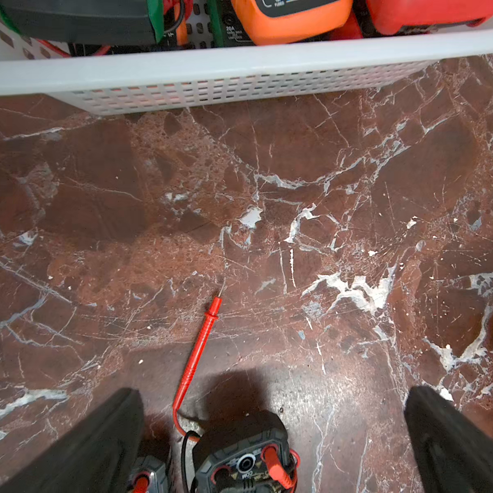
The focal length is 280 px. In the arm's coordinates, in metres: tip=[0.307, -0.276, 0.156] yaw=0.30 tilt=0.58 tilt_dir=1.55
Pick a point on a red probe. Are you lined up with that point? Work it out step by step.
Red probe: pixel (210, 315)
Spot straight below the gripper: (238, 322)
Offset right in the picture ≈ -0.023 m
Offset up in the picture ≈ 0.007 m
Picture right, in the arm's axes = (cos(yaw), sin(yaw)) = (cos(0.30), sin(0.30)) = (0.955, 0.296)
Picture up, in the arm's axes = (-sin(yaw), cos(yaw)) = (-0.296, 0.955)
Move = offset right × picture right + offset up × picture up = -0.023 × (0.955, 0.296) + 0.007 × (-0.296, 0.955) = (-0.024, 0.000) m
Goal = tip + move = (0.307, -0.276) + (-0.024, 0.000) = (0.283, -0.276) m
Distance to move = √((-0.024)² + 0.000²) = 0.024 m
Lined up (within 0.02 m)? 0.024 ≥ 0.02, so no
